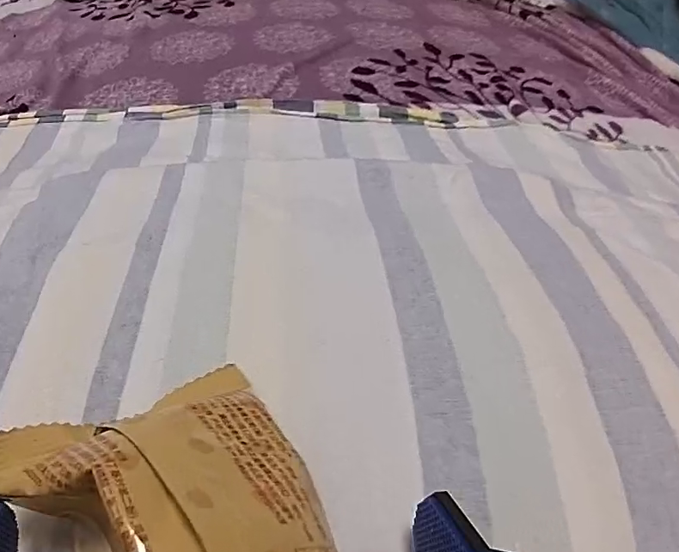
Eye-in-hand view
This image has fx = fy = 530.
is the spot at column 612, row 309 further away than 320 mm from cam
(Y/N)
N

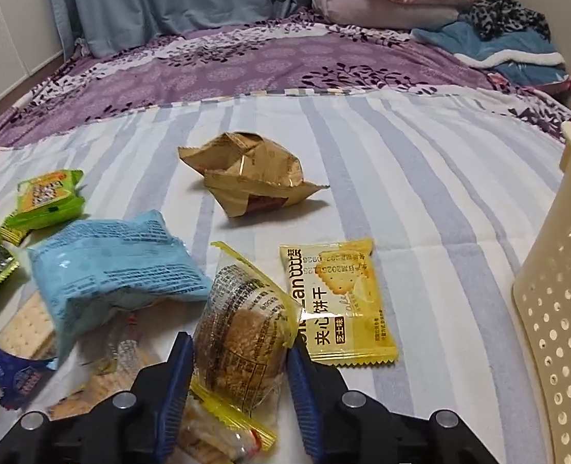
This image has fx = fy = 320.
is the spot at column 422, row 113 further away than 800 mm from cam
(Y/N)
N

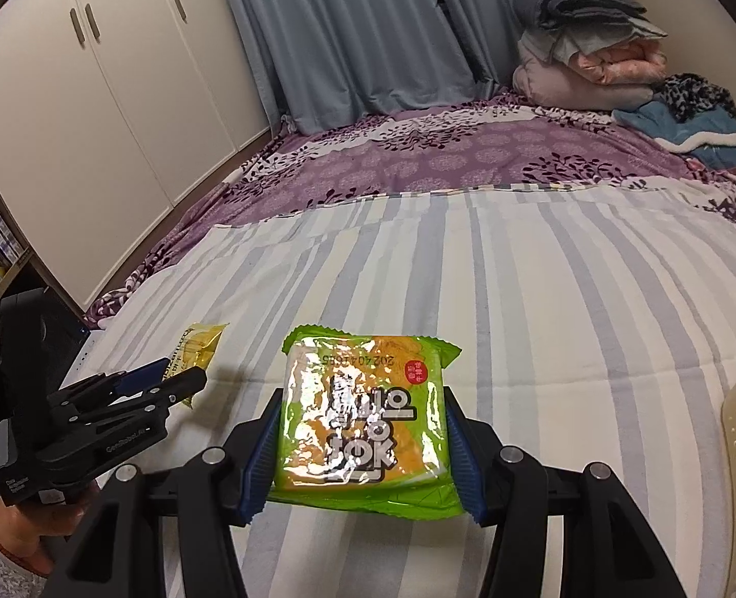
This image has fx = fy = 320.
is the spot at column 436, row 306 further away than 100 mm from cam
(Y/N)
Y

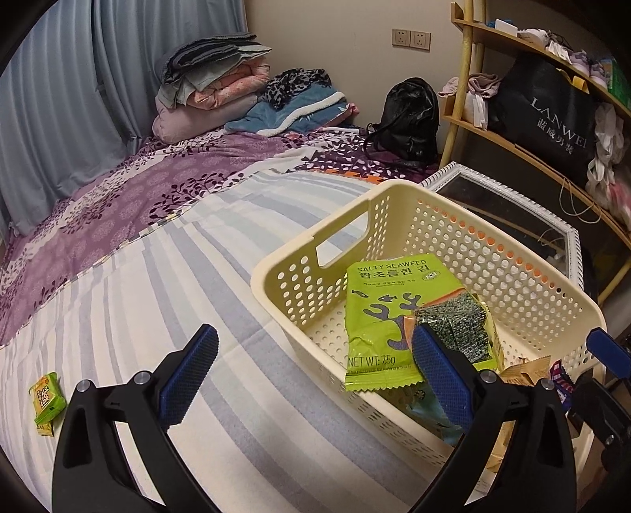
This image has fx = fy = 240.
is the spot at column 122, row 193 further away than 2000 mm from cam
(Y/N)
N

